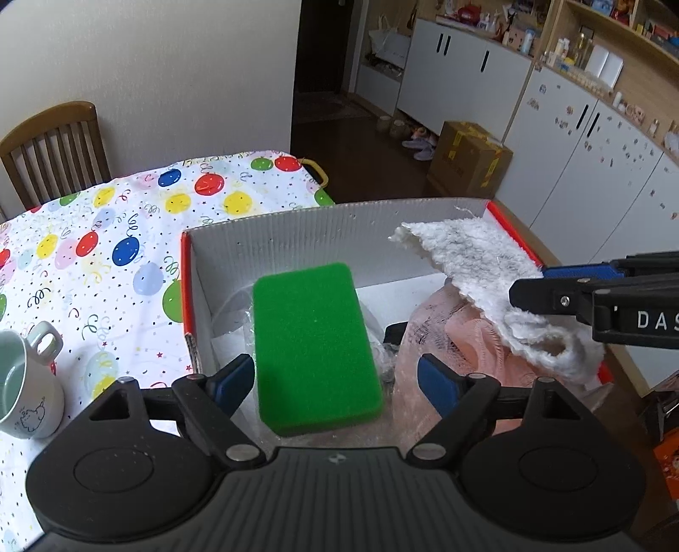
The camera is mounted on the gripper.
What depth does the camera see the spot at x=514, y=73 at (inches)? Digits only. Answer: 47.8
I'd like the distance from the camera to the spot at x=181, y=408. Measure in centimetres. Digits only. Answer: 7.7
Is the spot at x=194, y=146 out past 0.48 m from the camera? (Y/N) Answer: Y
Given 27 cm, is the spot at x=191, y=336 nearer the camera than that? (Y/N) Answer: Y
